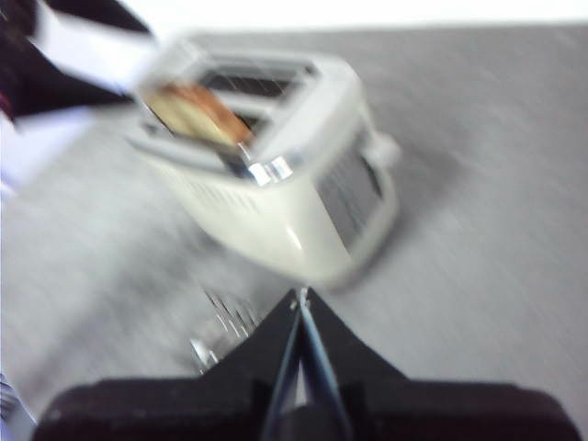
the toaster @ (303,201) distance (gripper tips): 0.217 metres.
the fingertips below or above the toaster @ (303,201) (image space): Below.
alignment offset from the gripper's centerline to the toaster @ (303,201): Right 0.001 metres, down 0.036 metres.
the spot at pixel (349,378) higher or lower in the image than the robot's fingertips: Lower.
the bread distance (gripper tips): 0.279 metres.
